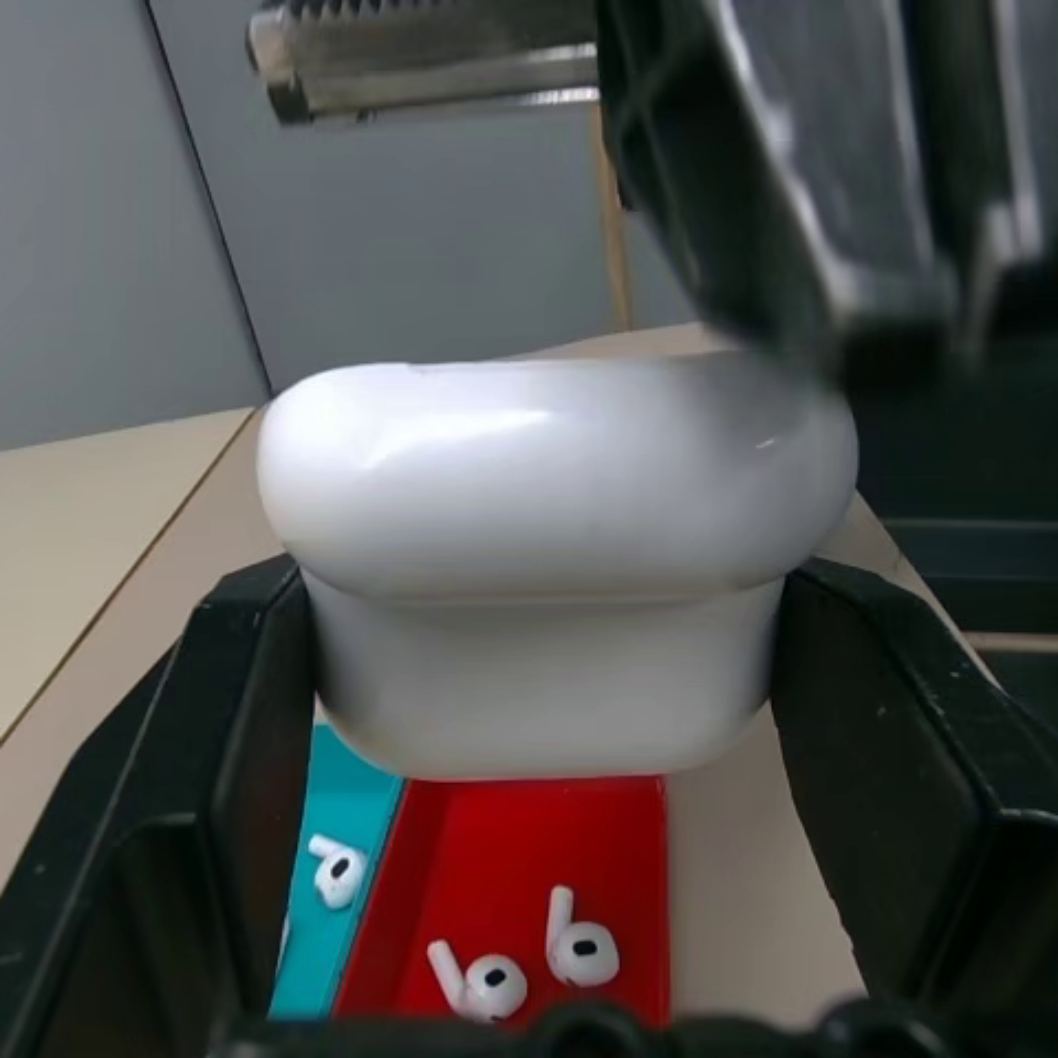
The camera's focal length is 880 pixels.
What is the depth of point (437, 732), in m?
0.09
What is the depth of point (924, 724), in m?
0.06
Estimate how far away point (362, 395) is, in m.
0.07
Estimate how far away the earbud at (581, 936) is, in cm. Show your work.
Real span ≈ 1.6 cm
Edges: (547, 936), (611, 936)
Apparent span = 611 − 547 = 64 px
Distance from the camera = focal length × real span ÷ apparent span = 880 × 1.6 ÷ 64 = 22.0 cm
